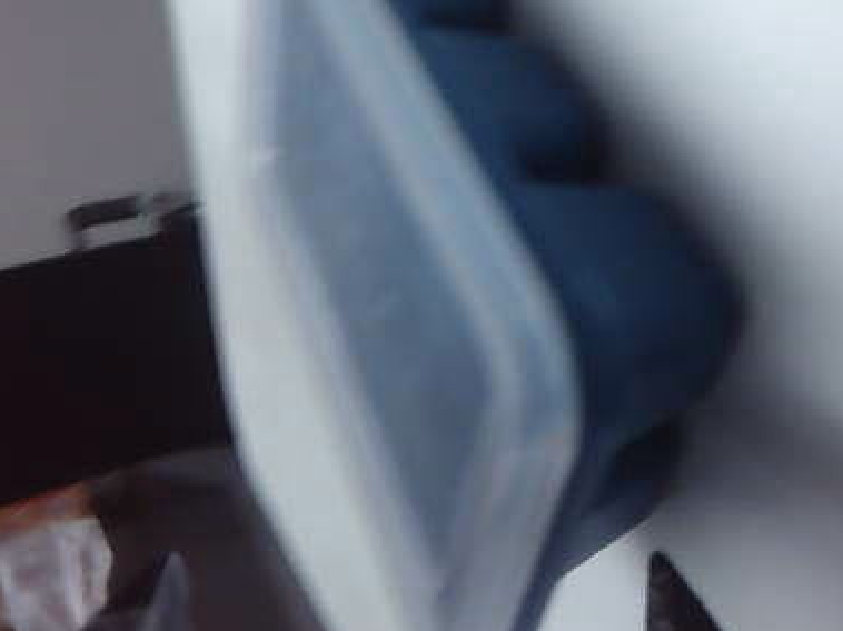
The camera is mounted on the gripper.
Project the fingertip-to-lid at (383, 312) vector onto the approach axis: how long is it?
1. 6.0 centimetres
2. 11.0 centimetres
3. 3.2 centimetres
4. 1.8 centimetres
Answer:
1. 6.0 centimetres
Estimate how far the lid at (383, 312) sits to the left or right of the gripper tips.
Answer:
left by 1.1 centimetres
